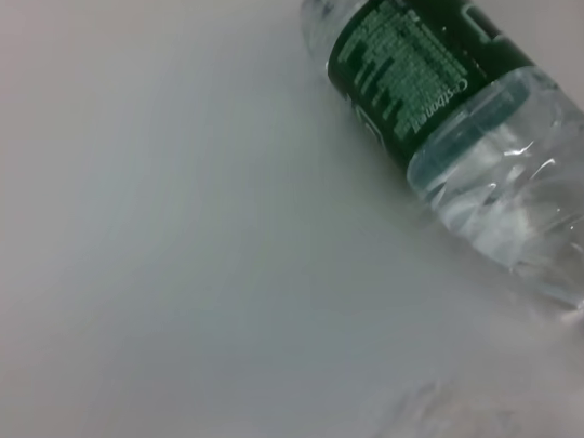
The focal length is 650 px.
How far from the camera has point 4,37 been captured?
1.037 ft

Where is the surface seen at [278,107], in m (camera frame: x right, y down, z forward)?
(-0.006, -0.050, 0.293)

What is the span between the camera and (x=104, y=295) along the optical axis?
25.9 centimetres

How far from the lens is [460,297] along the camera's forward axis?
25.2cm

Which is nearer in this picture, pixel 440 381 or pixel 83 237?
pixel 440 381

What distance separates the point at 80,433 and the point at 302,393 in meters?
0.08

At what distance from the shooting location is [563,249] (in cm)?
21.4

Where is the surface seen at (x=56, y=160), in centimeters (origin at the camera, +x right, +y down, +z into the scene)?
(-10.2, -2.5, 28.6)

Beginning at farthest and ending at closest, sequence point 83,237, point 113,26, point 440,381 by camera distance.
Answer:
1. point 113,26
2. point 83,237
3. point 440,381

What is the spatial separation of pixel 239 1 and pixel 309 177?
103mm

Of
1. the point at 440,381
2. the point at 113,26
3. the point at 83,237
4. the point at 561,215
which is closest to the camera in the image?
the point at 561,215

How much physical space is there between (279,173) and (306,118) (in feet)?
0.10

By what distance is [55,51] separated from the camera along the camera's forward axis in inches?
12.26

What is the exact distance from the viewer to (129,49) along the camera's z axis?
12.22 inches

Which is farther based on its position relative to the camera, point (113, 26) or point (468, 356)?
point (113, 26)

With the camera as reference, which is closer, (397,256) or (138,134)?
(397,256)

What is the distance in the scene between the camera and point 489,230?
8.92 inches

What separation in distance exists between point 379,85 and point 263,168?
2.61 inches

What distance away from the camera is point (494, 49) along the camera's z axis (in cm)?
22.7

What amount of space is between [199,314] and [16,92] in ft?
0.46

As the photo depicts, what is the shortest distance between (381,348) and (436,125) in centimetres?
8.5

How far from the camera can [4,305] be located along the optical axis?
259mm

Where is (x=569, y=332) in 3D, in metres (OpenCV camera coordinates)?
(0.103, 0.042, 0.245)
